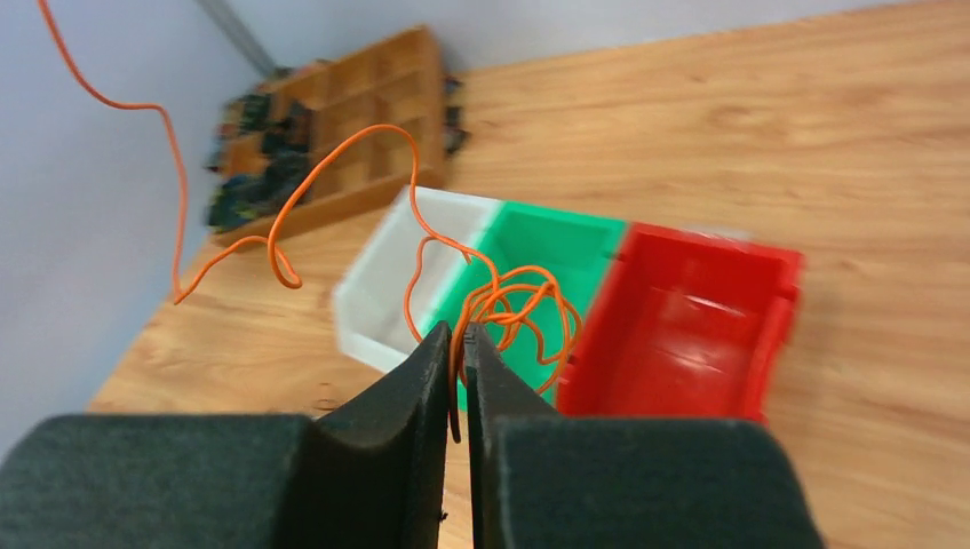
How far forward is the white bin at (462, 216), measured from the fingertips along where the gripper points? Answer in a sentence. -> Moving straight along its axis, the tool tip reaches the level of the white bin at (462, 216) after 28.2 centimetres.
